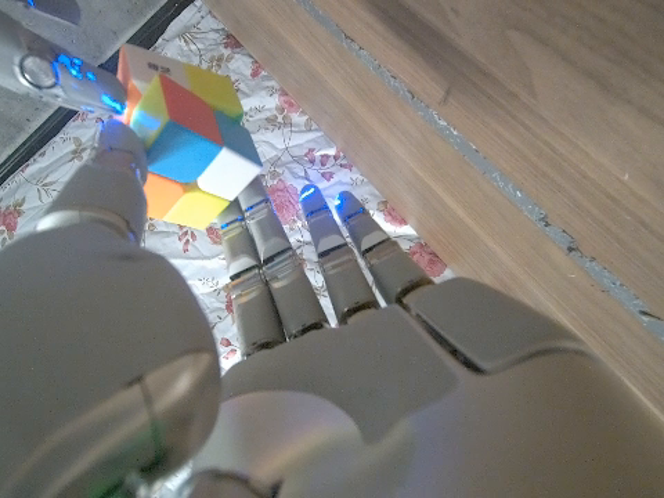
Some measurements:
Please estimate how far the spot at pixel 338,31 lies from the spot at pixel 643,197. Give it in millimetres. Just the number.
254

How far does the spot at pixel 567,43 lie from the point of view of this shot? Give it in millimetres. Just the number.
151

What's the range from the camera to the spot at pixel 653,267? Give it in millimetres. Just the number.
197

